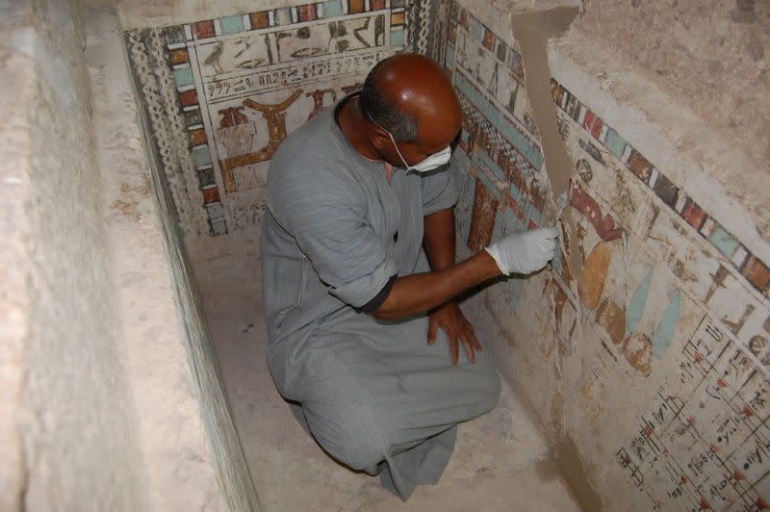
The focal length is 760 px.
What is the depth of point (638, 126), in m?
1.16
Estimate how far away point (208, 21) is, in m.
1.52
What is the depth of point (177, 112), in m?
1.59
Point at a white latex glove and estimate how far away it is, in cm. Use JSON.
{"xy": [525, 250], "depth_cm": 144.2}
